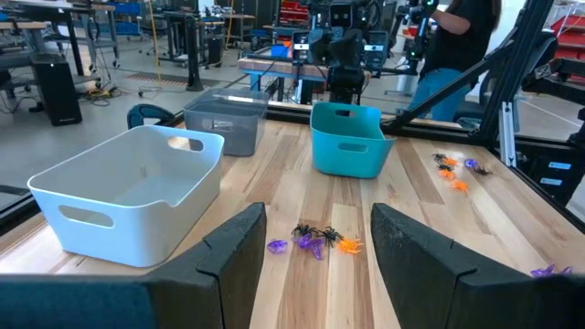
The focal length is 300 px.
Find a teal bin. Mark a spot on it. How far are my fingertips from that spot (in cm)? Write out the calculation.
Where the fingertips would meet: pixel (322, 219), depth ≈ 11.0 cm
Teal bin: pixel (352, 146), depth ≈ 48.4 cm
Ahead = object depth - fingertip depth = 48.4 - 11.0 = 37.4 cm
Right of the fingertips ≈ 8.4 cm
Down from the fingertips ≈ -5.3 cm
Total distance = √(ahead² + right² + down²) = √(37.4² + 8.4² + (-5.3)²) = 38.7 cm
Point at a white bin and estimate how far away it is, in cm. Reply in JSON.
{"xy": [124, 197], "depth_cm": 40.6}
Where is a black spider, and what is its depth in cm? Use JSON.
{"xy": [330, 234], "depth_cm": 37.2}
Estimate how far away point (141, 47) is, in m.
5.518
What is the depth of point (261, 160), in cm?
55.1
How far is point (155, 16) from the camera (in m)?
4.741
